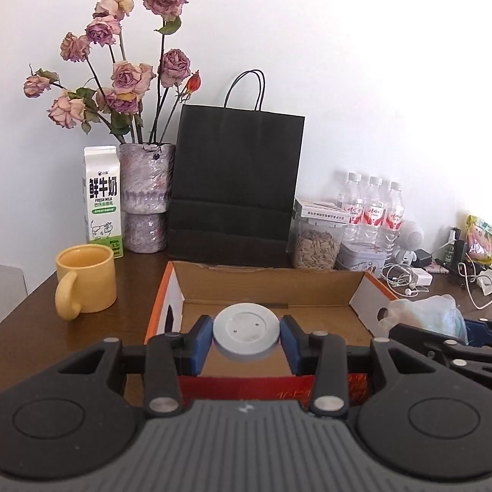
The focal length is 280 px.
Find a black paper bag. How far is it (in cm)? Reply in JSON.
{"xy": [237, 159], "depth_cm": 54.6}
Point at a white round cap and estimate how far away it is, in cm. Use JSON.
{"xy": [245, 330], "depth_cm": 13.1}
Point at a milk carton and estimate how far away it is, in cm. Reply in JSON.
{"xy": [102, 168], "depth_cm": 48.0}
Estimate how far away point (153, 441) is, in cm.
4.5
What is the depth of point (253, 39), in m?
0.54
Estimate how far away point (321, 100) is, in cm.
59.8
